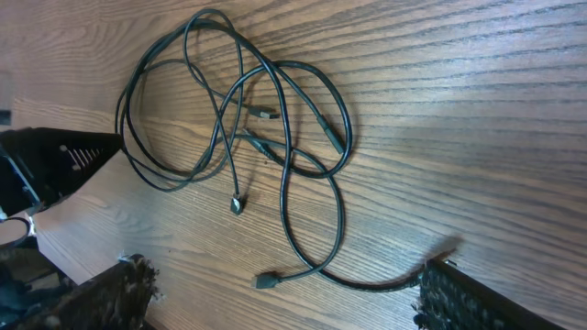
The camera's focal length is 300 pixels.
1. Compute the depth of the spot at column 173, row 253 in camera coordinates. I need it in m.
about 0.424 metres
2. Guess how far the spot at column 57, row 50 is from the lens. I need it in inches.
about 19.9 inches
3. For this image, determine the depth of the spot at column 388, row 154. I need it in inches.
about 8.8 inches
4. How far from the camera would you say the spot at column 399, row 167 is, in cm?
about 22.0 centimetres
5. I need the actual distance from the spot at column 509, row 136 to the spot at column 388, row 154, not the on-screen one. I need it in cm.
about 7.5 centimetres
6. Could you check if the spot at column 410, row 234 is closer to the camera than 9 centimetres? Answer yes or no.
no
